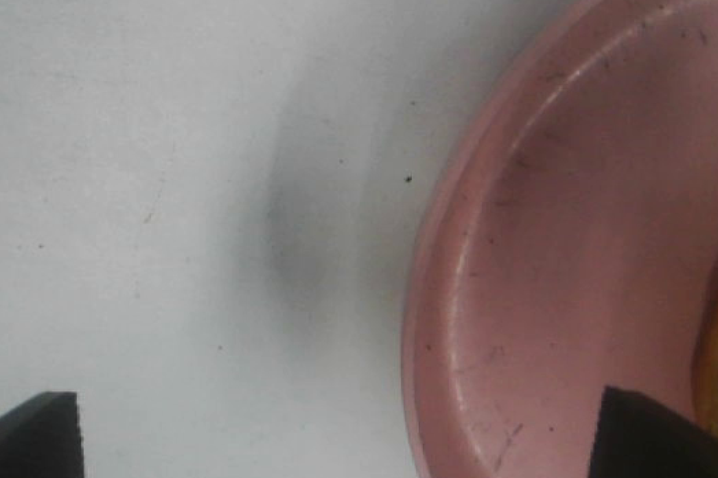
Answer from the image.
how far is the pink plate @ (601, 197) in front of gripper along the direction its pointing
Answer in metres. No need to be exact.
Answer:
About 0.08 metres.
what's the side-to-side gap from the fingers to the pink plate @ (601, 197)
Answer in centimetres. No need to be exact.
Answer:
7 centimetres to the right.
